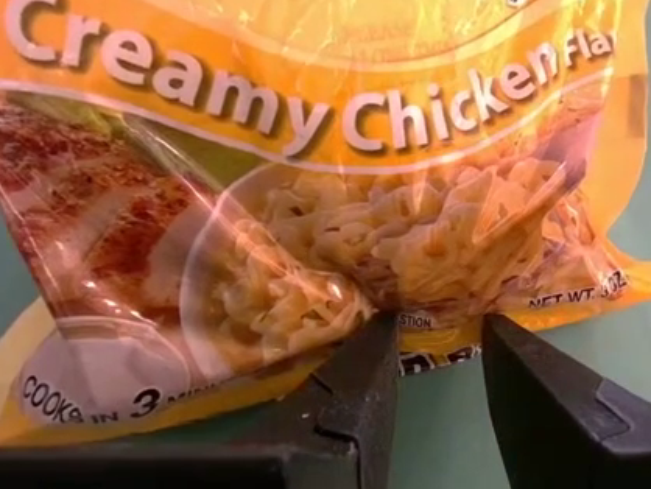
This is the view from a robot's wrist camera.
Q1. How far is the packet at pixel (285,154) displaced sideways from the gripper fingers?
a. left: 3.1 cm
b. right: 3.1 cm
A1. a.

